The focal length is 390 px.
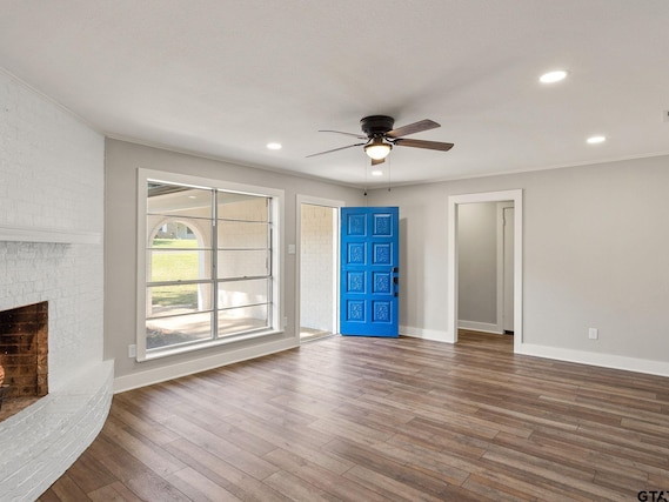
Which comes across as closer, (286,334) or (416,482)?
(416,482)

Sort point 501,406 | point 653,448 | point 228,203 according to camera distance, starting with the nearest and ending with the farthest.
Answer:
point 653,448, point 501,406, point 228,203

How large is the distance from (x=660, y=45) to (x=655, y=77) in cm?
50

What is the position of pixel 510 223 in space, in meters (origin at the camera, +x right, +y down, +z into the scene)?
(3.01, -0.46, 6.83)

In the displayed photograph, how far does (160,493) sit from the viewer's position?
2215mm

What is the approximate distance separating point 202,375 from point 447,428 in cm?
265

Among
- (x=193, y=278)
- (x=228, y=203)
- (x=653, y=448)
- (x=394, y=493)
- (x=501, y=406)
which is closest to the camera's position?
(x=394, y=493)

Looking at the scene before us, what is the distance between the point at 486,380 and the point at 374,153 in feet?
9.15

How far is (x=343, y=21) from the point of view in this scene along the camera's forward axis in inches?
76.3

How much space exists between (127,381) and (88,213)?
5.63ft

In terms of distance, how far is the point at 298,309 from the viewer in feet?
18.8

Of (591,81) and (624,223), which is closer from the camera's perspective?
(591,81)

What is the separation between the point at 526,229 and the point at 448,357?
2.07 m

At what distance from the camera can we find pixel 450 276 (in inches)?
243

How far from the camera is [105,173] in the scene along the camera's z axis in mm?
3752

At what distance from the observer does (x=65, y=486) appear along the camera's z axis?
7.40 ft

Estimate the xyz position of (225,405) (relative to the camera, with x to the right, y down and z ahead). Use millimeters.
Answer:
(-989, 1389, 3500)

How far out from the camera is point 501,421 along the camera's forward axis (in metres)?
3.28

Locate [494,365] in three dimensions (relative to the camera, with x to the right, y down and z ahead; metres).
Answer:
(1.99, 1.42, 4.97)

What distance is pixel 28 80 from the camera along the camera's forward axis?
256 cm

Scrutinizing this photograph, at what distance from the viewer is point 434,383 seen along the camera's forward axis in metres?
4.19

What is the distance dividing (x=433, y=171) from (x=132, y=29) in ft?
14.3

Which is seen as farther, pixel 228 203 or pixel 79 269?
pixel 228 203
